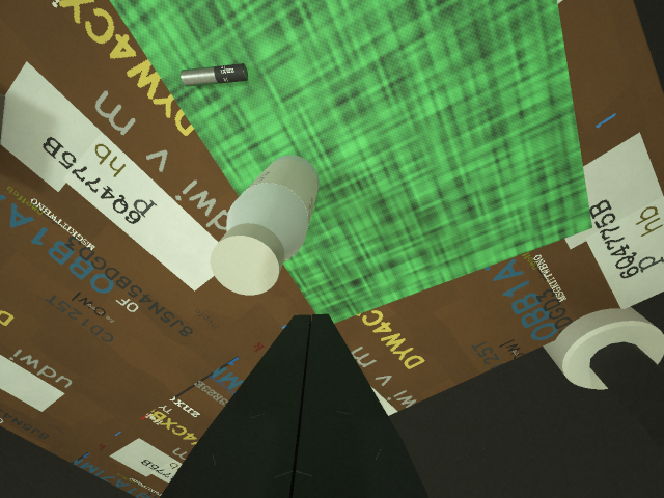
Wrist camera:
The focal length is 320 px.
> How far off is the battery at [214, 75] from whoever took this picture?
213mm
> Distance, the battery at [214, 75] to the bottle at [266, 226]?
136mm
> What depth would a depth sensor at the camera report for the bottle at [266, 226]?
145mm
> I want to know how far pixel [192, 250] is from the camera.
290mm
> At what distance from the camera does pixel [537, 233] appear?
268mm
